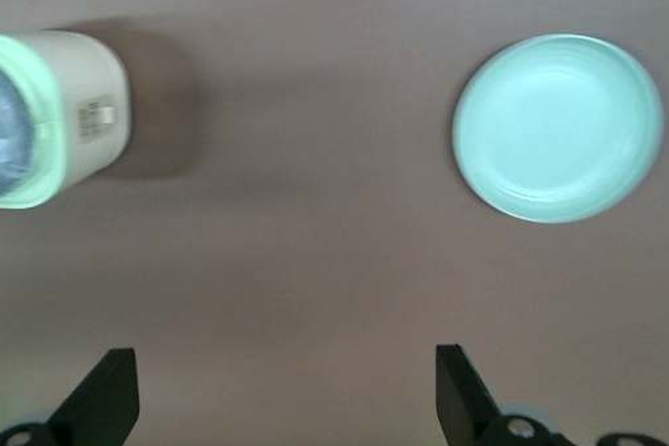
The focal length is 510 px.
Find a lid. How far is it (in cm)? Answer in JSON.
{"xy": [558, 129], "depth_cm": 53.4}
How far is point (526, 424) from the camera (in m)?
0.094
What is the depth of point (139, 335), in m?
0.691
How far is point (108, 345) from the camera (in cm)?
70.3
